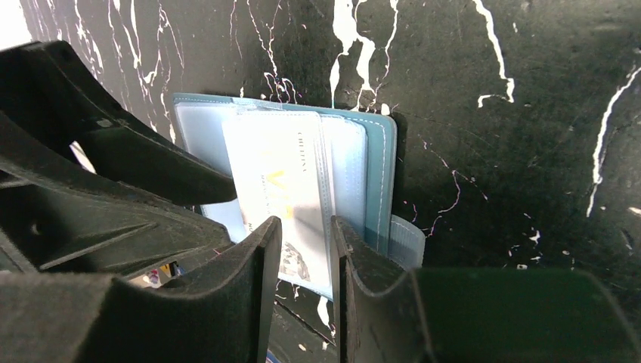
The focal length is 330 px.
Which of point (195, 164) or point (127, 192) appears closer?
point (127, 192)

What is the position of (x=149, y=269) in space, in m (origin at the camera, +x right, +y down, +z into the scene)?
(-0.086, 0.042, 0.163)

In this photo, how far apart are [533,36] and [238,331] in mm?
105

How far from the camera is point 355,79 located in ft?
0.426

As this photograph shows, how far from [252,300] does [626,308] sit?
0.347 feet

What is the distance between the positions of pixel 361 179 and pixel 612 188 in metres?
0.077

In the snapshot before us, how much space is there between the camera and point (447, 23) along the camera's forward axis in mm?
101

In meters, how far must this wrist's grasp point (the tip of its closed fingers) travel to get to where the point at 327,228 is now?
0.012

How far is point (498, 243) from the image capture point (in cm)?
11.2

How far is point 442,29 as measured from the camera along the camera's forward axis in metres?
0.103

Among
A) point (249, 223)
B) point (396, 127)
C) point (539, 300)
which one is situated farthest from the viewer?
point (249, 223)

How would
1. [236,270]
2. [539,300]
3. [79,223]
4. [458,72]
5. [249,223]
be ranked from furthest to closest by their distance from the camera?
[249,223] > [79,223] > [458,72] > [236,270] > [539,300]

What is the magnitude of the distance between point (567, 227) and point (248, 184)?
5.20 inches

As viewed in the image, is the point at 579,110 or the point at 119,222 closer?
the point at 579,110

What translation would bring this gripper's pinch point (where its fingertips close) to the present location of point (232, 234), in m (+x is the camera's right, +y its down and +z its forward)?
(-0.049, 0.015, 0.062)

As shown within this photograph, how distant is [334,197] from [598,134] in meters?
0.091

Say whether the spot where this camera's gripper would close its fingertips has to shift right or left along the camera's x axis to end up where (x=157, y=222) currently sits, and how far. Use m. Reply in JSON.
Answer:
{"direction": "left", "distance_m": 0.069}

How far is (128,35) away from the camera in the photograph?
0.253m

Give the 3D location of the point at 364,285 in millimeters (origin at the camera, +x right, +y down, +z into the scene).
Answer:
(9, 21, 70)

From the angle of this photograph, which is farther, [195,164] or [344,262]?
[195,164]

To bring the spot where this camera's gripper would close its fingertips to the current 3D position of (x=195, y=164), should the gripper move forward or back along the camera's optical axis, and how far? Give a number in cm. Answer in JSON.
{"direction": "forward", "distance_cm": 4.1}

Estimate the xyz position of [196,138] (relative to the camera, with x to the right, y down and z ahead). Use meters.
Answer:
(-0.077, -0.029, 0.202)

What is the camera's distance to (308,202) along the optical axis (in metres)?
0.153

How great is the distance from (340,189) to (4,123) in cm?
13.1

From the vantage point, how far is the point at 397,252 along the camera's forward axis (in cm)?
13.8

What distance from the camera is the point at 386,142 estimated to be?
123mm

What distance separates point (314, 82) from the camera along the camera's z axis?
0.144 metres
